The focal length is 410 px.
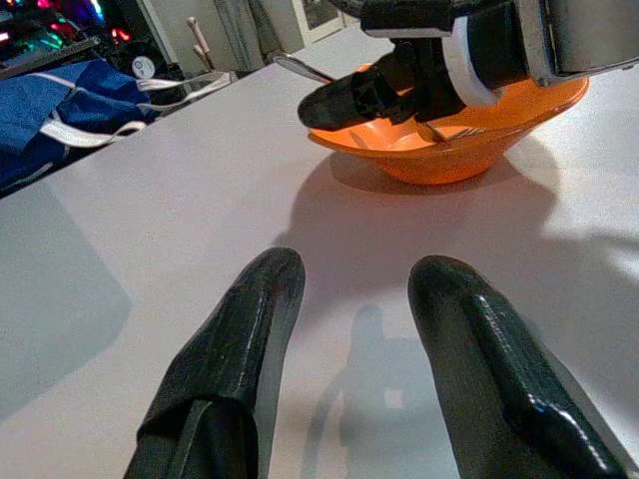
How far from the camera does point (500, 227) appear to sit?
24.8 cm

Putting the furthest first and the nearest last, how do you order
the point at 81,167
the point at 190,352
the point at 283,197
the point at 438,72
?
the point at 81,167
the point at 283,197
the point at 438,72
the point at 190,352

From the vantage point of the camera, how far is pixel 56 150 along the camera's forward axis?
0.680 metres

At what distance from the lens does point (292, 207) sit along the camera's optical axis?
332mm

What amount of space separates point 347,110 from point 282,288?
0.196 m

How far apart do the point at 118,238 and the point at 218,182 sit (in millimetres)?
106

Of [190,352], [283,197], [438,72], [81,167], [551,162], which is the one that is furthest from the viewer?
[81,167]

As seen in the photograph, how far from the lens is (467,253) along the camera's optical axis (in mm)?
238

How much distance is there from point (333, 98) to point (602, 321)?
0.621 feet

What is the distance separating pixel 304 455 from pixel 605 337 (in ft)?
0.452

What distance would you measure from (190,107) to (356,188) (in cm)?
48.8

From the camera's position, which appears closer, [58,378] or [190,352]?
[190,352]

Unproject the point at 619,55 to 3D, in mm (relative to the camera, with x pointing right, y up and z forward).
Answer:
(121, 75, 165)

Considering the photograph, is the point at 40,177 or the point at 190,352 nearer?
the point at 190,352

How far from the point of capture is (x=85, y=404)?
22.4cm

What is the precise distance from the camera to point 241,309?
0.238ft

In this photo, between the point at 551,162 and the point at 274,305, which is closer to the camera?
the point at 274,305

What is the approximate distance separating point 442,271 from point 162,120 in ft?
2.259

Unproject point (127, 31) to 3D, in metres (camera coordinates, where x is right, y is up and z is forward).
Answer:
(-0.522, 0.561, 1.090)

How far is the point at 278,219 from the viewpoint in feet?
1.064

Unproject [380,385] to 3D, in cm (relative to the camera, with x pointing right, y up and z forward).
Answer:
(2.7, -6.6, 18.5)

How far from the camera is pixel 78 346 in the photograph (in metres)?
0.266

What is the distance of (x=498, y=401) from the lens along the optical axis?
6.1 cm
